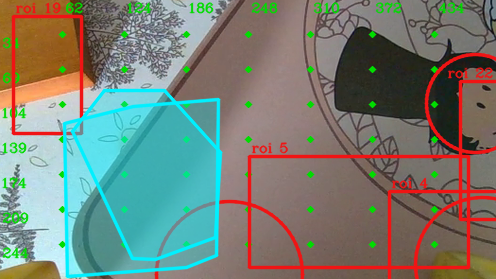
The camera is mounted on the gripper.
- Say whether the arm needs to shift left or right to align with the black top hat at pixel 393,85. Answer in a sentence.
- Horizontally, the black top hat at pixel 393,85 is offset from the gripper to the right.
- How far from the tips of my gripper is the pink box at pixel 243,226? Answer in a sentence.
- The separation between the fingertips and the pink box at pixel 243,226 measures 0.012 m.
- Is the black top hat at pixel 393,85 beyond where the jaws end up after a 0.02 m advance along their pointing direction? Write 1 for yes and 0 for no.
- 1
